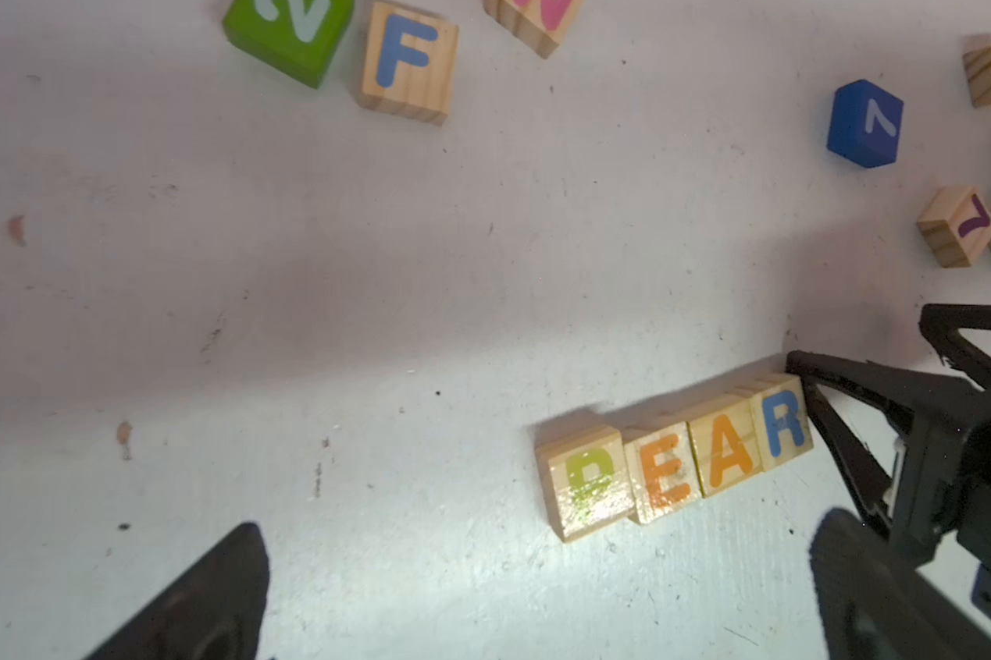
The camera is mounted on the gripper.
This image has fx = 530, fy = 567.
If a divider were set up midway between the blue letter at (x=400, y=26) and the plain blue cube at (x=868, y=111), which compartment would the plain blue cube at (x=868, y=111) end up in, from the camera's view: left or right?
right
If the image were rotated 180 degrees in its own plane, which side of the blue letter would the plain blue cube at (x=868, y=111) be on, left or right?
left
